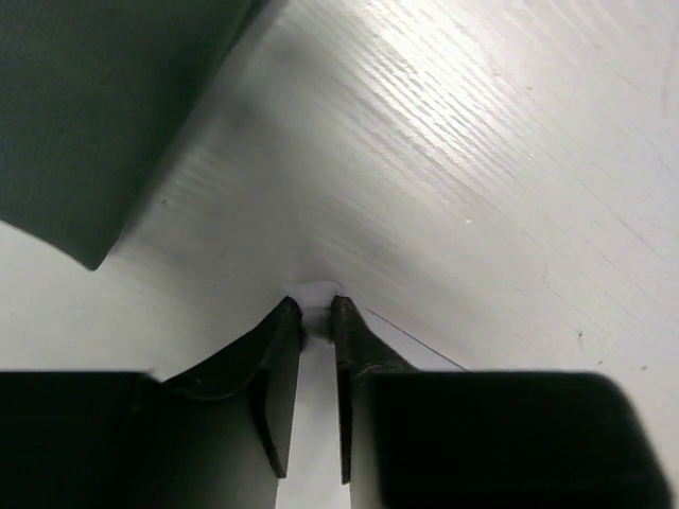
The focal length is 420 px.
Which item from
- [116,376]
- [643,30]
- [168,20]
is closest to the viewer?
[116,376]

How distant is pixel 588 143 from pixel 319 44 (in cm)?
8.9

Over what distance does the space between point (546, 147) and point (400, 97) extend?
5.0cm

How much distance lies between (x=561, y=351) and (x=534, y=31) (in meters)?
0.118

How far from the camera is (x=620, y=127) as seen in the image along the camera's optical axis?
12.9 centimetres

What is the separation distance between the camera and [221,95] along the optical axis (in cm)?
12.0

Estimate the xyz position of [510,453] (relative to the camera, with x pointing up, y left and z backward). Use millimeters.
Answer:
(-14, -13, -31)

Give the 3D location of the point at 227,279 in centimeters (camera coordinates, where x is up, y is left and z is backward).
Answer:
(-0.7, 3.6, -14.5)

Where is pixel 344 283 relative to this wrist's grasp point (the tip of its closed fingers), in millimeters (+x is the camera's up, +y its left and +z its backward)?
(8, -10, 2)

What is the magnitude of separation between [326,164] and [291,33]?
38 mm

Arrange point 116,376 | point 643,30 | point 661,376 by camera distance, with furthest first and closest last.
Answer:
point 661,376, point 643,30, point 116,376

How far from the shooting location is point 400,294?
150mm

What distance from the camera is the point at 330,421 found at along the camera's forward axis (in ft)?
0.573

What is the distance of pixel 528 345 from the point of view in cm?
16.3

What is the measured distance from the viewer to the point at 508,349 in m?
0.163

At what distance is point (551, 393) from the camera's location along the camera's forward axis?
0.033 m

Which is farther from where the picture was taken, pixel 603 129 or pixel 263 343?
pixel 603 129

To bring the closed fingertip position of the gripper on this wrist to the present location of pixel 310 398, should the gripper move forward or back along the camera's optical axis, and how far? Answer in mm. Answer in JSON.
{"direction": "forward", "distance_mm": 19}

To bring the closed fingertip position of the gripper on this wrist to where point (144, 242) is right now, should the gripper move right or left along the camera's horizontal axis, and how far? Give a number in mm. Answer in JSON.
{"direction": "left", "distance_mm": 56}

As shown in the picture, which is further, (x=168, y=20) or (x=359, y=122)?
(x=359, y=122)

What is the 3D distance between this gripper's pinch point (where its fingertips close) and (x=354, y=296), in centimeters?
1.4

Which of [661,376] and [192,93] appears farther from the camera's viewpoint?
[661,376]

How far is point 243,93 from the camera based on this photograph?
4.72 inches

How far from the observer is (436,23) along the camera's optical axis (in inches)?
4.52

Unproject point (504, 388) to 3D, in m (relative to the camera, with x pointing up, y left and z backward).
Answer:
(-0.011, -0.014, -0.034)

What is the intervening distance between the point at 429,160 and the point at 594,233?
0.218 feet
